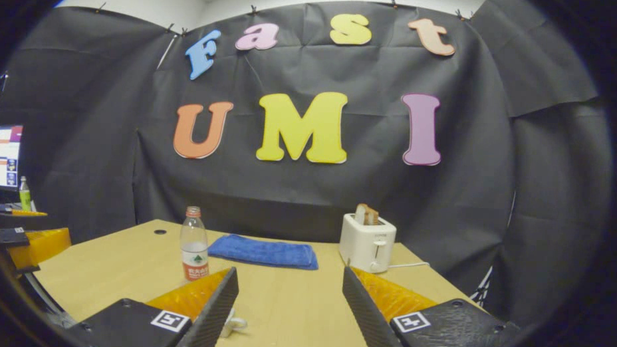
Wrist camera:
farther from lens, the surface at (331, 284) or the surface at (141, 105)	surface at (141, 105)
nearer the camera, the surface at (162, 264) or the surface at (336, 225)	surface at (162, 264)
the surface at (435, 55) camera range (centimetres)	68.4
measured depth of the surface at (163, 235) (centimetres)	70.2
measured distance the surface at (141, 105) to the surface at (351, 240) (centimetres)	137.6
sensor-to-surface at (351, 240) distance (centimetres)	61.3
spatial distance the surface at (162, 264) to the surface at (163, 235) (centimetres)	26.6
